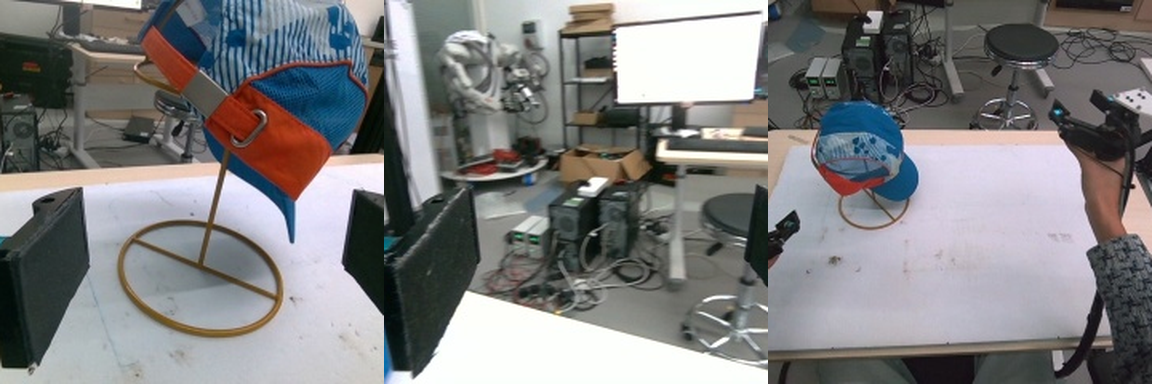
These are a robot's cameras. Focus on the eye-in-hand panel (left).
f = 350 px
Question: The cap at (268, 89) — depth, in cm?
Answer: 24.2 centimeters.

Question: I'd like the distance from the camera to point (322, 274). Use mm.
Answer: 370 millimeters.

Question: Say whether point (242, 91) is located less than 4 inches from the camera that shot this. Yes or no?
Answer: No.

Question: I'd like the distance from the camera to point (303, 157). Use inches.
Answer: 9.7 inches.

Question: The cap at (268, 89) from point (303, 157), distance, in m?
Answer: 0.054 meters.

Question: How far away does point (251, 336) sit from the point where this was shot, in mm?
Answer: 279 millimeters.

